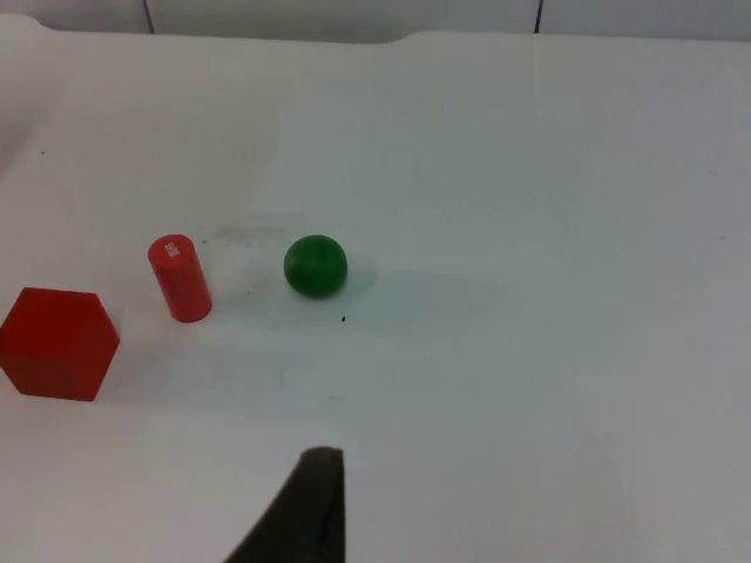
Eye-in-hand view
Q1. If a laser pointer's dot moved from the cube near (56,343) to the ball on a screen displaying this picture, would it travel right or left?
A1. right

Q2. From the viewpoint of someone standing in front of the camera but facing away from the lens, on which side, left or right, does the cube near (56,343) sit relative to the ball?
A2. left

